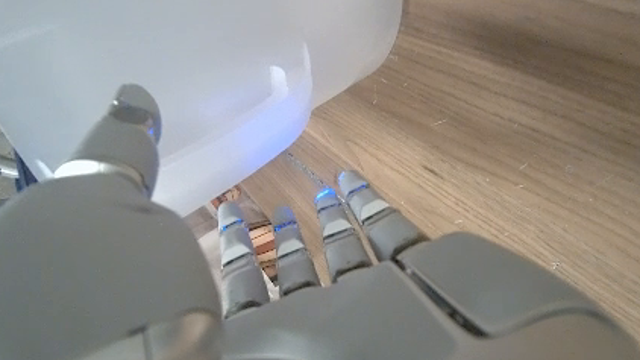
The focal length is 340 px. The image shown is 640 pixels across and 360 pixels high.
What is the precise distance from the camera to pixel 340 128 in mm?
414

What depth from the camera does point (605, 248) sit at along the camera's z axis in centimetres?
23.5

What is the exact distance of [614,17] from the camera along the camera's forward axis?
0.189 meters

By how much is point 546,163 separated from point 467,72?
0.254 ft

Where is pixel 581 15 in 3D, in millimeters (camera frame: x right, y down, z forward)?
(135, -77, 199)

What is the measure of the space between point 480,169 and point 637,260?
4.11 inches

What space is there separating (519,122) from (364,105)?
15.1 centimetres

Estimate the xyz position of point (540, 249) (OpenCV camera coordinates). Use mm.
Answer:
(165, 50, 271)

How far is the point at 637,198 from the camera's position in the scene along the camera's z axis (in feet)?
0.691

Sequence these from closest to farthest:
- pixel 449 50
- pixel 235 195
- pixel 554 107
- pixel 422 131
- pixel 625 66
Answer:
pixel 625 66 → pixel 554 107 → pixel 449 50 → pixel 422 131 → pixel 235 195

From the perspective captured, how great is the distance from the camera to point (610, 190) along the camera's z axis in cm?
22.0

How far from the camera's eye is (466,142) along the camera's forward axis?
284 millimetres

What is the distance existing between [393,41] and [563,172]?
0.148m

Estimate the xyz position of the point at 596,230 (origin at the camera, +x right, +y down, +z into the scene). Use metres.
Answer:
(0.175, 0.031, 0.234)

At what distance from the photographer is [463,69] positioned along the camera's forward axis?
0.859 ft

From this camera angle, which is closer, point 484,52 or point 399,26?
point 484,52

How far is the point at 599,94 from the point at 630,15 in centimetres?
3.6

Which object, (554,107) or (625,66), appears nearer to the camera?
(625,66)

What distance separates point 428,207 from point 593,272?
0.134 metres

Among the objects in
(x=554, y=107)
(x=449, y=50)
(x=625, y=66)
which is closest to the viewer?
(x=625, y=66)

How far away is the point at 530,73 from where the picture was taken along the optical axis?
22.9cm

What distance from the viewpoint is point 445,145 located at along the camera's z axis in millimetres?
302

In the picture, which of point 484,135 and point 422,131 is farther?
point 422,131
